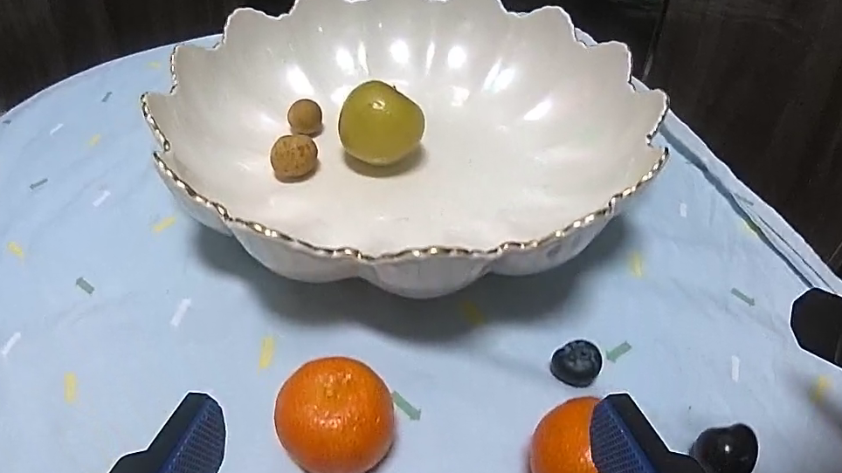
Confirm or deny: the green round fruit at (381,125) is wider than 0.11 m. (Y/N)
N.
